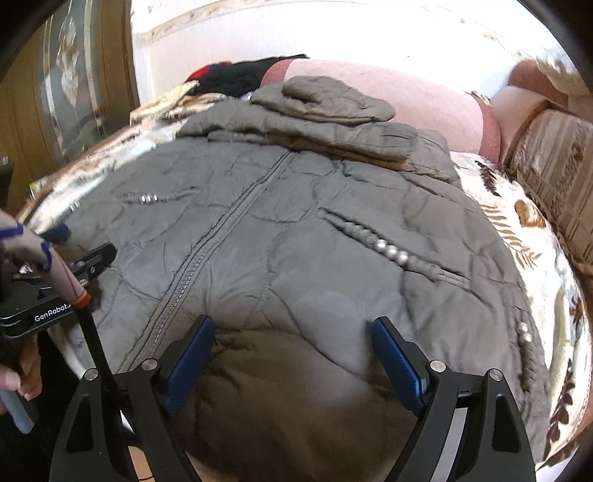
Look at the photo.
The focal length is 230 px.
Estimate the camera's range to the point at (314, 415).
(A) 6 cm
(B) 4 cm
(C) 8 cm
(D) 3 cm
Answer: C
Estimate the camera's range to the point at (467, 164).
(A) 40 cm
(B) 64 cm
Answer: A
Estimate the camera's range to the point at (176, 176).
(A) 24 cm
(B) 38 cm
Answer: A
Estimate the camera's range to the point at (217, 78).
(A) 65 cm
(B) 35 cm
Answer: A
